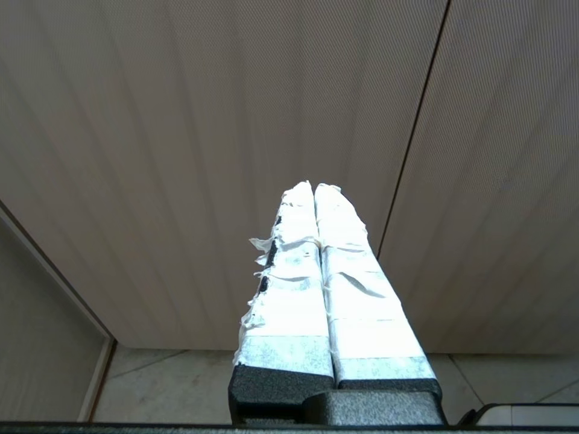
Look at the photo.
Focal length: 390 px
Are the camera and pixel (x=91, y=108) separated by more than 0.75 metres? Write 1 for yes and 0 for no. 0
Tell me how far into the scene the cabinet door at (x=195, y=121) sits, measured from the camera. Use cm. 33.4
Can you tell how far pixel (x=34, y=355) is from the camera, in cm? 55.0
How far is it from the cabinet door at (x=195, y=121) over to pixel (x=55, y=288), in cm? 43.2
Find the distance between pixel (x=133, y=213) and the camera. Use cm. 42.7
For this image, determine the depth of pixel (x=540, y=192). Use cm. 39.5
